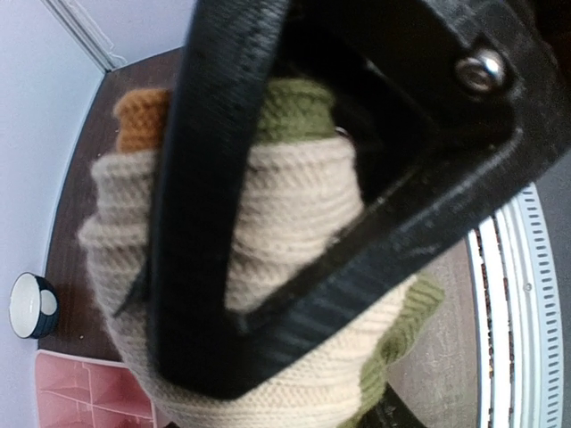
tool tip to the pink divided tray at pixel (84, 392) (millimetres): 448
